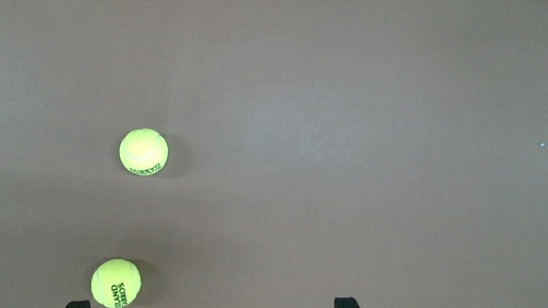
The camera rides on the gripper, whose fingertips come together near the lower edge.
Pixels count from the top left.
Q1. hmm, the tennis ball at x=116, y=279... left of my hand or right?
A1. left

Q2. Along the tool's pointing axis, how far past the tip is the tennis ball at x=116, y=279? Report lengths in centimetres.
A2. 38.2

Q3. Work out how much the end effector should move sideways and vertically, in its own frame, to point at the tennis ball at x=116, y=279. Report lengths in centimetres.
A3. left: 15.5 / down: 15.4

